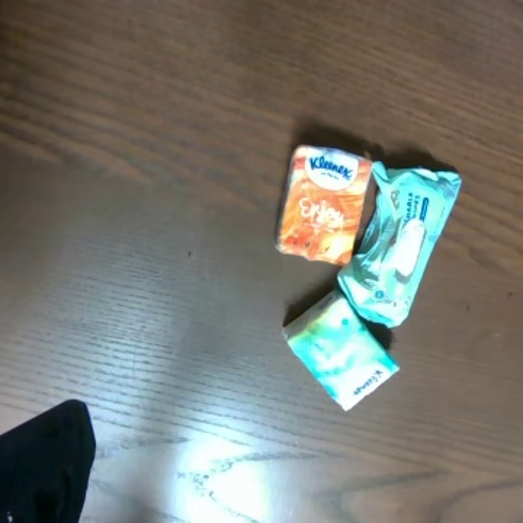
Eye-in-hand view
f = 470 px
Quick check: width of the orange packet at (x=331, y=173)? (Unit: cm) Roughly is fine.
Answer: Looks like 5 cm.
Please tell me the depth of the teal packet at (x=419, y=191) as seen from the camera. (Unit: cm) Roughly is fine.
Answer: Roughly 32 cm from the viewpoint.
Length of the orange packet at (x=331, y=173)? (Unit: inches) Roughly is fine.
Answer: Estimated 3 in.
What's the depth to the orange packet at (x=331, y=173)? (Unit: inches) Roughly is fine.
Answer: Close to 12 in.
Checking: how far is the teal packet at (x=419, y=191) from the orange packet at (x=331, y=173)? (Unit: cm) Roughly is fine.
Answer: Looks like 6 cm.
